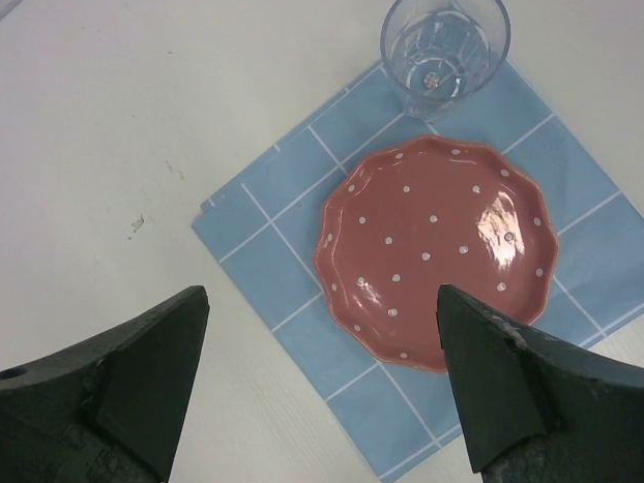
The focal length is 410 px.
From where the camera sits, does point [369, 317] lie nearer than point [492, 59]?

Nope

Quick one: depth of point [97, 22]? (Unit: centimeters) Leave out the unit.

40.7

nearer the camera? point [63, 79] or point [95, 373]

point [95, 373]

